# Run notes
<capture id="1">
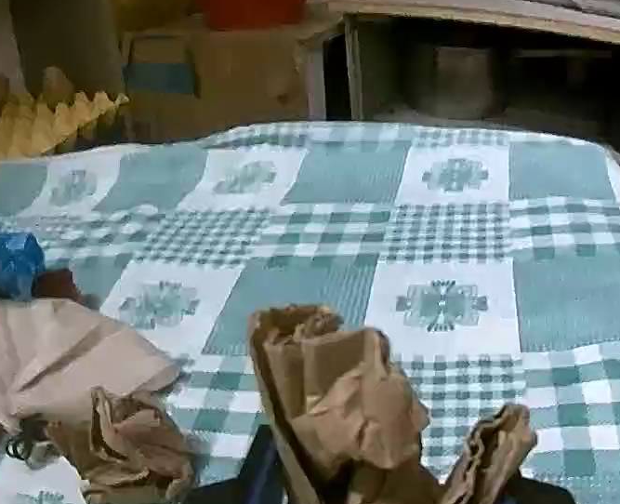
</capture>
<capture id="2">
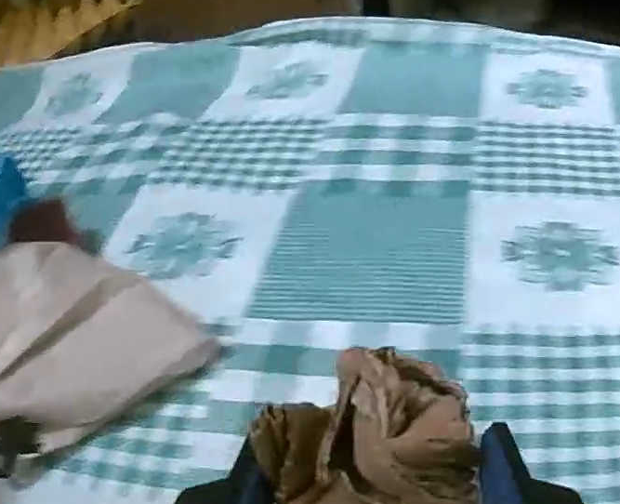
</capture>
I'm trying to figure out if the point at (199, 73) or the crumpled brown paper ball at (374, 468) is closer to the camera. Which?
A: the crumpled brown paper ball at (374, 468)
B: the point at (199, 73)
A: the crumpled brown paper ball at (374, 468)
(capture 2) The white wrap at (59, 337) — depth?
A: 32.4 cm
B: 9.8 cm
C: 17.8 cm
C: 17.8 cm
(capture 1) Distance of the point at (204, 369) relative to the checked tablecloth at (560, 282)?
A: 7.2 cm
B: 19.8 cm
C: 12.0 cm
B: 19.8 cm
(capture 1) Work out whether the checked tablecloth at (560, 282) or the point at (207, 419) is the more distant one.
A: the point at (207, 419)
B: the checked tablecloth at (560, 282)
B: the checked tablecloth at (560, 282)
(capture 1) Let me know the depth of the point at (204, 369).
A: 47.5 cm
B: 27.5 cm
B: 27.5 cm
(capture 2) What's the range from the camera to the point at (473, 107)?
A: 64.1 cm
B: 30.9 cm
B: 30.9 cm
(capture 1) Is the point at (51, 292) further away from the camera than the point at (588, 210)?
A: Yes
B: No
B: No
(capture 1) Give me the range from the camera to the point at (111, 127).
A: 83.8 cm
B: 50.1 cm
A: 83.8 cm
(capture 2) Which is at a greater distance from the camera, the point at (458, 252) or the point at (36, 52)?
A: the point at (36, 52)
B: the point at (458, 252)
A: the point at (36, 52)
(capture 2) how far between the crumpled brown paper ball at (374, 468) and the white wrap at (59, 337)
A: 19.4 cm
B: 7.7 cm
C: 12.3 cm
C: 12.3 cm
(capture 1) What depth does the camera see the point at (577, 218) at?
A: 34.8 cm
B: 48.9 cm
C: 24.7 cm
A: 34.8 cm
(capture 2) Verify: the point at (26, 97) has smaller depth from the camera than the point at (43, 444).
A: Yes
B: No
B: No
